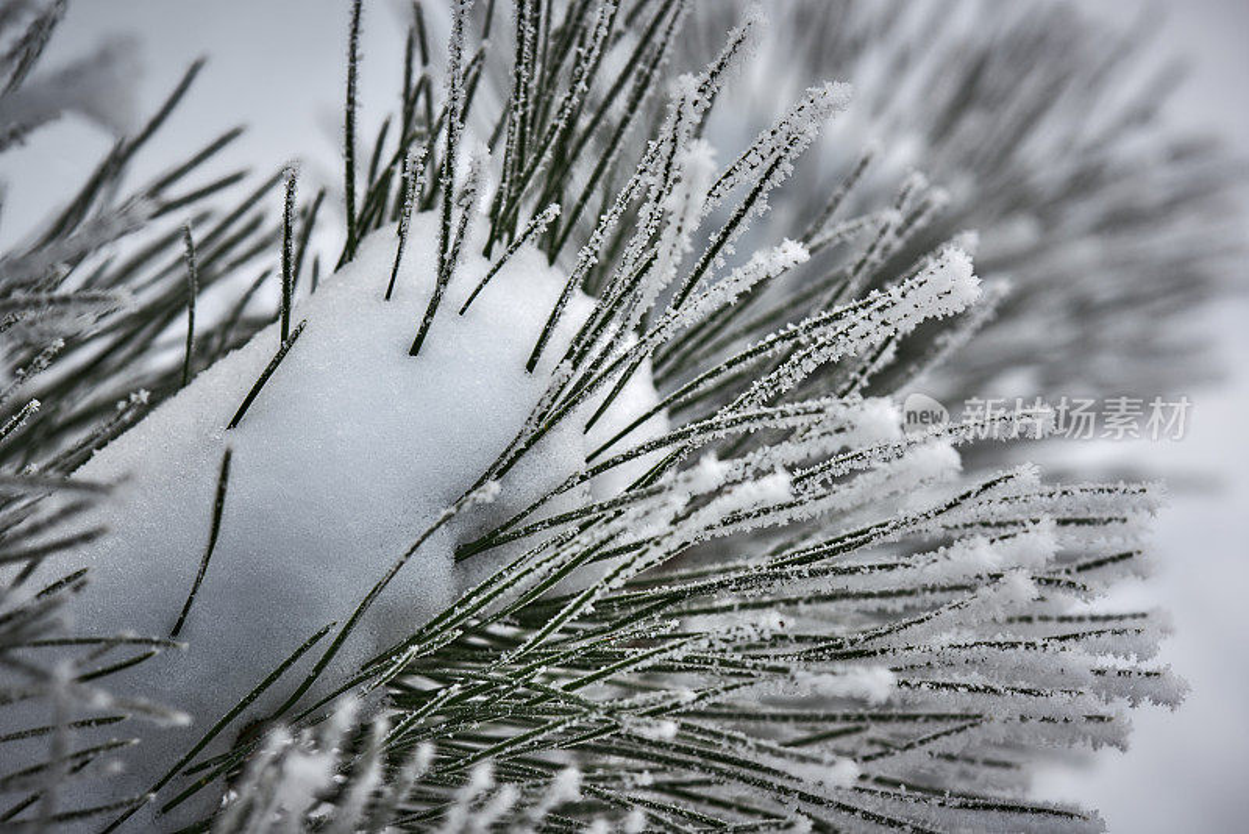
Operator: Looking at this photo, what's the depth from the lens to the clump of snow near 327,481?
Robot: Looking through the camera, the clump of snow near 327,481 is about 15.2 cm away.
